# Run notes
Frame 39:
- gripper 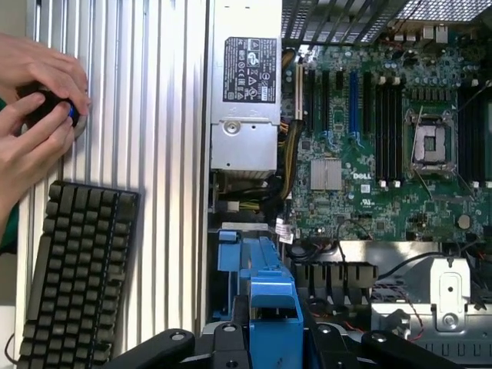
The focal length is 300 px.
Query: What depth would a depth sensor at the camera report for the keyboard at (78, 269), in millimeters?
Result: 403 mm
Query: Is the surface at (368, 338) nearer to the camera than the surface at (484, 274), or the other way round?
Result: The surface at (368, 338)
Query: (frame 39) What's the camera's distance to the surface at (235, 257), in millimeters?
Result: 291 mm
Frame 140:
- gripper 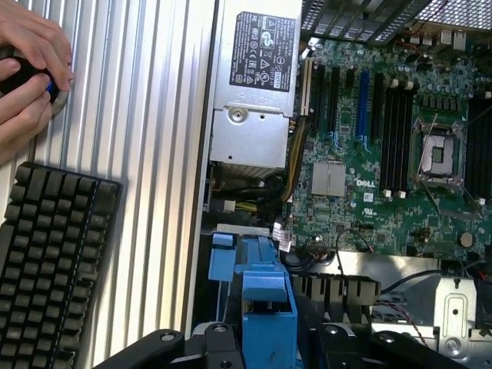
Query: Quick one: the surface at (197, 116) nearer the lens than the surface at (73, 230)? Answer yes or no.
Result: No
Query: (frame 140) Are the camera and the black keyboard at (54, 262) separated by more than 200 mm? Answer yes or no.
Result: Yes
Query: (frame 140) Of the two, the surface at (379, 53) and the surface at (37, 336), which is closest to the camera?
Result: The surface at (37, 336)
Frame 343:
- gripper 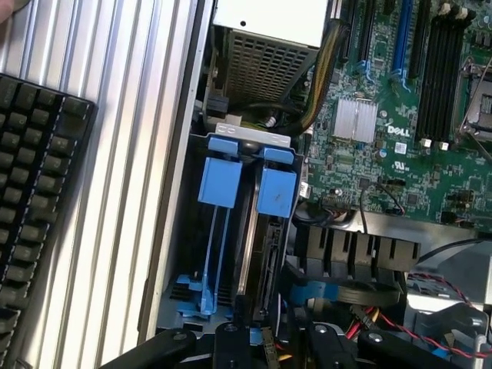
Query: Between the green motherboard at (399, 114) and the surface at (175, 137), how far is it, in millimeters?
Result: 271 mm
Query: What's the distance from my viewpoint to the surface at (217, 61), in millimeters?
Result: 198 mm
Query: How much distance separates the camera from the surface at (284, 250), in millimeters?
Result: 185 mm
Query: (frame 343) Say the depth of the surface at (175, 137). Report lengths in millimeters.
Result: 157 mm
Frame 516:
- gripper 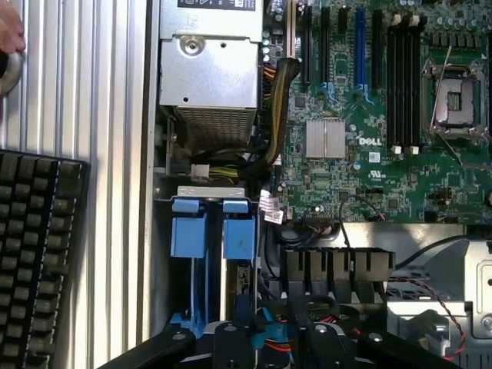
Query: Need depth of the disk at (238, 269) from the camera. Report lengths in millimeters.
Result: 205 mm
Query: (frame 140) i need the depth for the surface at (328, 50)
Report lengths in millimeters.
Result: 405 mm
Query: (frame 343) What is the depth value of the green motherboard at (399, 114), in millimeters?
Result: 327 mm
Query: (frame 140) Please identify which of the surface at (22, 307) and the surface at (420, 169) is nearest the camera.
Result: The surface at (22, 307)
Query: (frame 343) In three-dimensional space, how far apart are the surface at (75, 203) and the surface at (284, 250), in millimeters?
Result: 238 mm
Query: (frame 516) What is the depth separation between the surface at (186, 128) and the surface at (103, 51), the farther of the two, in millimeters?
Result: 126 mm
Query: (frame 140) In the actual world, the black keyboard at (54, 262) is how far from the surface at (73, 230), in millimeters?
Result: 43 mm
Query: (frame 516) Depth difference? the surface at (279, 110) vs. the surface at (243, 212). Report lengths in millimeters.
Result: 65 mm
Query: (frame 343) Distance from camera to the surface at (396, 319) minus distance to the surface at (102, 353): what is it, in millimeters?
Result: -78 mm
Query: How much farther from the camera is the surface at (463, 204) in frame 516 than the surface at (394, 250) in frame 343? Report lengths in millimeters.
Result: 97 mm
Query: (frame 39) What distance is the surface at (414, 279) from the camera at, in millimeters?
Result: 379 mm
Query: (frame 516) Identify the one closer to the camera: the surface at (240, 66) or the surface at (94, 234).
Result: The surface at (240, 66)
